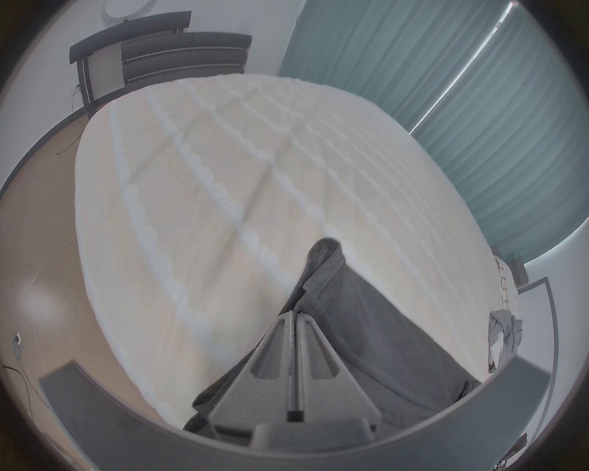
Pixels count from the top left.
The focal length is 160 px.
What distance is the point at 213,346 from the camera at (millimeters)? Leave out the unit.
92

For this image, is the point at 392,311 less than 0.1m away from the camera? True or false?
false

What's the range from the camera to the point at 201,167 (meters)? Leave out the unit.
0.150

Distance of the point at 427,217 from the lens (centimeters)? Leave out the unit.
29.9

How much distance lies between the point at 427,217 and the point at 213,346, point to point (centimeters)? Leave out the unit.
43.7

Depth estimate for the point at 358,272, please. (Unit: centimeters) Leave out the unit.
16.8

